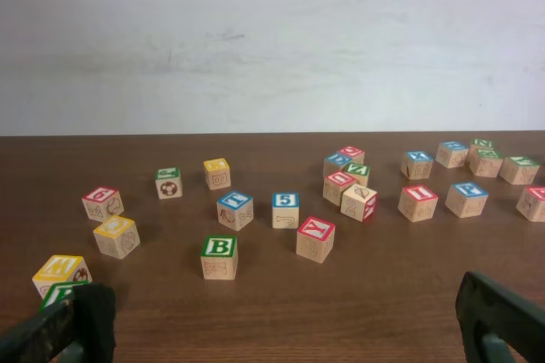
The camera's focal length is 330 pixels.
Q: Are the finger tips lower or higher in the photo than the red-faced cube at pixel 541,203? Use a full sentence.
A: The finger tips are lower in the photo.
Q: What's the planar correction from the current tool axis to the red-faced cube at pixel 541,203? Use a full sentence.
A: The in-plane displacement from the gripper axis to the red-faced cube at pixel 541,203 amounts to 30.6 centimetres right and 11.4 centimetres down.
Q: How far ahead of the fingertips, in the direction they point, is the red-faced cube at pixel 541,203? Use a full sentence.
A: The forward distance from the fingertips along the approach axis to the red-faced cube at pixel 541,203 is 25.5 centimetres.
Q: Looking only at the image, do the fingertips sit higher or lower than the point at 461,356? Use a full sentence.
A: In the image, the fingertips appear higher than the point at 461,356.
